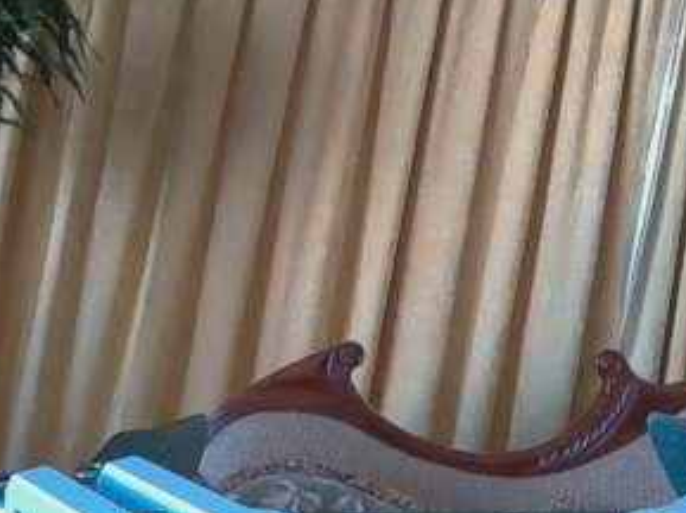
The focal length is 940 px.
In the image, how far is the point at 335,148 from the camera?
255.9 cm

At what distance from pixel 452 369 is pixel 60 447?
1.083m

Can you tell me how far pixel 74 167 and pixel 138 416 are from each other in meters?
0.699

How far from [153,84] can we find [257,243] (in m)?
0.524

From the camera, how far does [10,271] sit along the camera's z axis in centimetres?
259.4

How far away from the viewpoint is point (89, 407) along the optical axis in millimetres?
2607

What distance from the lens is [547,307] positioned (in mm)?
2511

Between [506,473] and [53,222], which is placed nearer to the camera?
[506,473]

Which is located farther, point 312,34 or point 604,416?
point 312,34

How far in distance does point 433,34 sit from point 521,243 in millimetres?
621

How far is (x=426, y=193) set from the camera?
8.332 ft

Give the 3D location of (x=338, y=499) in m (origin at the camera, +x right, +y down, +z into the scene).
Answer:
(-0.007, 0.446, 1.740)

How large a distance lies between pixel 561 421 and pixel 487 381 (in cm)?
22.0

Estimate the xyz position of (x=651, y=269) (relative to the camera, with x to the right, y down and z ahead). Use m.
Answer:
(0.836, 0.035, 2.504)

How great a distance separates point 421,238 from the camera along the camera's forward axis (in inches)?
99.92

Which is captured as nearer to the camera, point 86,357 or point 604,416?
point 604,416

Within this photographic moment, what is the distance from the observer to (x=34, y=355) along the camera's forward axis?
8.419 feet

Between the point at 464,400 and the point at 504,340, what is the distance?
7.66 inches

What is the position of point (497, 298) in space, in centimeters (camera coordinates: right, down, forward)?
(41.9, 11.1, 252.8)

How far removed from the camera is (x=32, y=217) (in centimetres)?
259.4

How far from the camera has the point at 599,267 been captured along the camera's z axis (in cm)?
250.5
